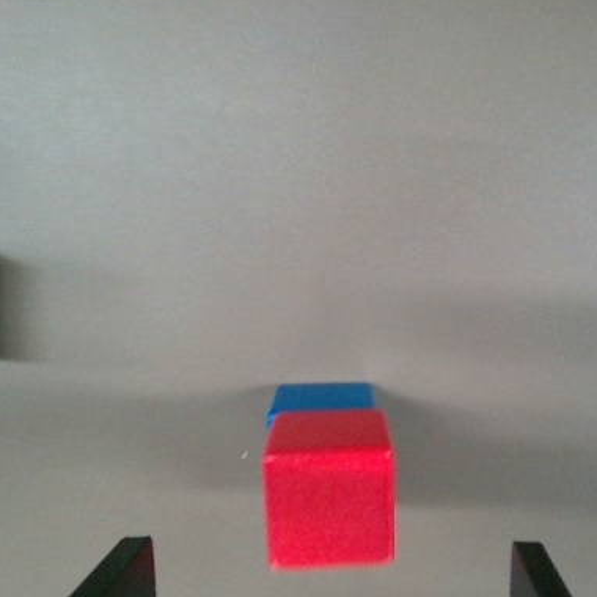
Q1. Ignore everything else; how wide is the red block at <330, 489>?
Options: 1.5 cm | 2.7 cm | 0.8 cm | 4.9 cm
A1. 4.9 cm

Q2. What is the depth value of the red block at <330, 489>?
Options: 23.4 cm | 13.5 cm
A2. 23.4 cm

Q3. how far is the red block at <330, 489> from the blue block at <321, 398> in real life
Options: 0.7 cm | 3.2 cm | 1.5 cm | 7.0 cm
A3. 7.0 cm

